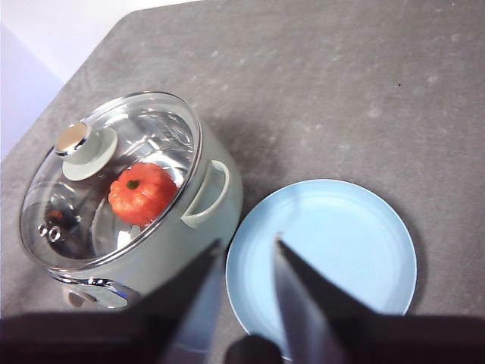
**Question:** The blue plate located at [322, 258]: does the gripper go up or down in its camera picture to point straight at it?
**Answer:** down

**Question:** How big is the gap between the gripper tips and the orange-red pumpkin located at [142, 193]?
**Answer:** roughly 29.1 centimeters

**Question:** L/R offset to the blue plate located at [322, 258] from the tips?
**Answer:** 8.3 centimeters to the right

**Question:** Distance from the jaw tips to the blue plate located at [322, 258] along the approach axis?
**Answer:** roughly 20.9 centimeters

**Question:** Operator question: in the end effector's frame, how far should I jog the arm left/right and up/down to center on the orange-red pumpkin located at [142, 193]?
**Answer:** 12.3 centimeters to the left and 8.5 centimeters down

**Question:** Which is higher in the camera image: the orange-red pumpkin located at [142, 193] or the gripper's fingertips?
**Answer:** the orange-red pumpkin located at [142, 193]

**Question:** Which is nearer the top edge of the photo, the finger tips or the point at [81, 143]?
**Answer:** the point at [81, 143]

